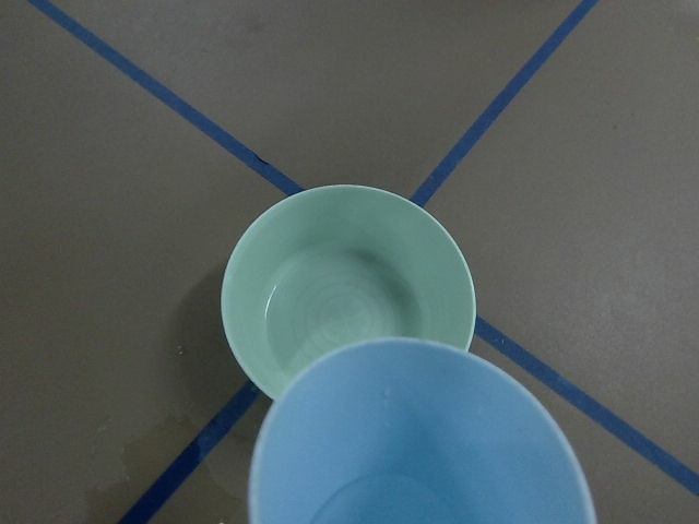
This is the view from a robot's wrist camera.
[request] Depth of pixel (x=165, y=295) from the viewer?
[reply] roughly 27.9 centimetres
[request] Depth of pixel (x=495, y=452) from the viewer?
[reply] roughly 15.4 centimetres
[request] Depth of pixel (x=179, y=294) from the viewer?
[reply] roughly 28.0 centimetres
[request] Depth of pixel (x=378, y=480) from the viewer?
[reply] roughly 17.3 centimetres
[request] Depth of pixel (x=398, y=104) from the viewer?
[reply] roughly 34.8 centimetres
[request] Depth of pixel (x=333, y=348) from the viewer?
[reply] roughly 26.7 centimetres
